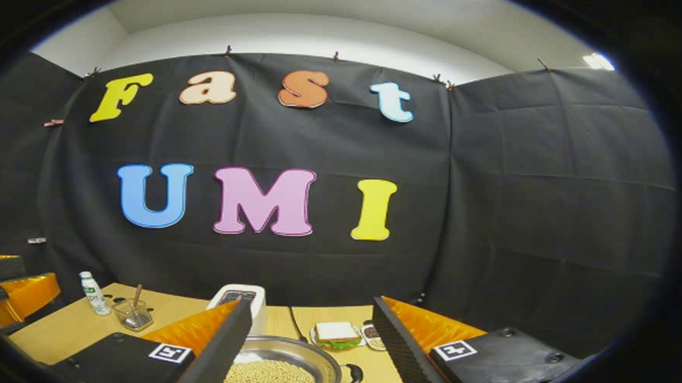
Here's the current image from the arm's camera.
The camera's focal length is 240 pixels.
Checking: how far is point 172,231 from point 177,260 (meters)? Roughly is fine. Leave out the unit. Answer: 0.13
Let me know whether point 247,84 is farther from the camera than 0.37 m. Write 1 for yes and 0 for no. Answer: 1
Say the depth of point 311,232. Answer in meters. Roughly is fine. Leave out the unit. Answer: 0.82
